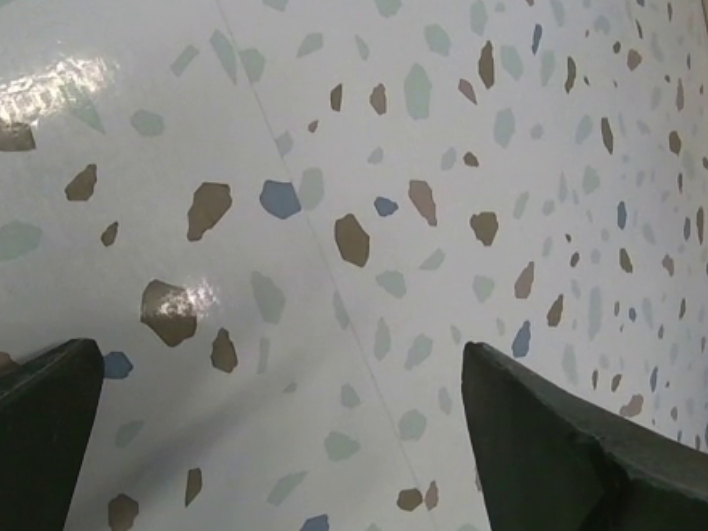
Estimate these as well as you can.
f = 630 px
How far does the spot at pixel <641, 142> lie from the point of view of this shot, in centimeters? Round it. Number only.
38
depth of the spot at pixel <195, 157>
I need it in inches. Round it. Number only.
7
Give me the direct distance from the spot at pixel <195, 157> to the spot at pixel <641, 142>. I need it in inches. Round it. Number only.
12
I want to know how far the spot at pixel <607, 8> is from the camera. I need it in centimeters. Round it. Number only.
35
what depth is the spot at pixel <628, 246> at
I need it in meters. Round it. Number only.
0.36
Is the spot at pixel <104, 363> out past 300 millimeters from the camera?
no
